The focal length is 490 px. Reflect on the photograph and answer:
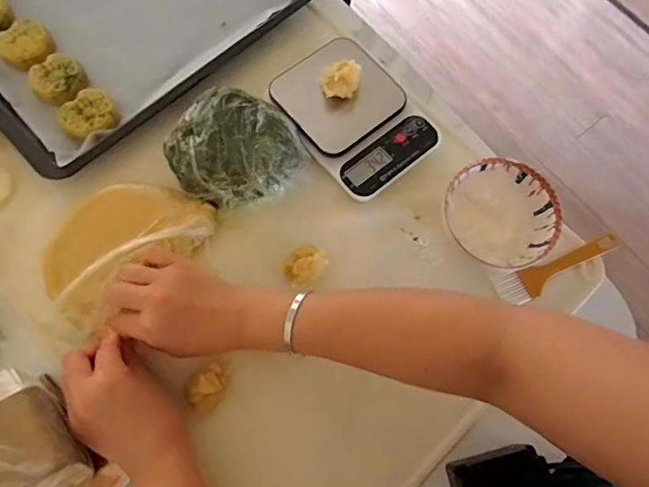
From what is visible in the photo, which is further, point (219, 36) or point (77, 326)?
point (219, 36)

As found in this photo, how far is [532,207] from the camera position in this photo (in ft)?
1.676

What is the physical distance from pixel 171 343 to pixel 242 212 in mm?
172

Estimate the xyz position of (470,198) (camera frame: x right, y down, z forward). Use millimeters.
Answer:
(151, -46, 503)

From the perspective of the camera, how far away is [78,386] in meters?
0.388

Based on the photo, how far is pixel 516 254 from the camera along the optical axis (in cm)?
49.8

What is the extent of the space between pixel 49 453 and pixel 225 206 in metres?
0.263

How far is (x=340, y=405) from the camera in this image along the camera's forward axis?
0.475 metres

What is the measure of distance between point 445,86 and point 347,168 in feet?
3.405

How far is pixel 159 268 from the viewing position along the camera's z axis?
1.404ft

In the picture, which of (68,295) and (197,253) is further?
(197,253)

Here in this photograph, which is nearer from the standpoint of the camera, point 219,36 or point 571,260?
point 571,260

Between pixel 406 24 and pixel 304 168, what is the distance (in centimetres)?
122.6

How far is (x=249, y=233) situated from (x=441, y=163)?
0.754 ft

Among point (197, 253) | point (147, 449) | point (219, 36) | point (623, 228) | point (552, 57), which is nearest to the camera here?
point (147, 449)

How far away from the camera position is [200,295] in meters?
0.412

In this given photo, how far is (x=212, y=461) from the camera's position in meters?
0.448

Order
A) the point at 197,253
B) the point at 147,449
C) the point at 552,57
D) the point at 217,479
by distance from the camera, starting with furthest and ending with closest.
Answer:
the point at 552,57 > the point at 197,253 > the point at 217,479 > the point at 147,449

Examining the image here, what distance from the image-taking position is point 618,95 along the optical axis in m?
1.447

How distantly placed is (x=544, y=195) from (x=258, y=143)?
0.294m

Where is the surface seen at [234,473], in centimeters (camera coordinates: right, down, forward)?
(-8.2, 20.9, 44.8)

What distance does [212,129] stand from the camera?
0.490 meters

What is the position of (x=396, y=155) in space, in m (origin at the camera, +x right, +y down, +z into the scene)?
(0.080, -0.097, 0.540)
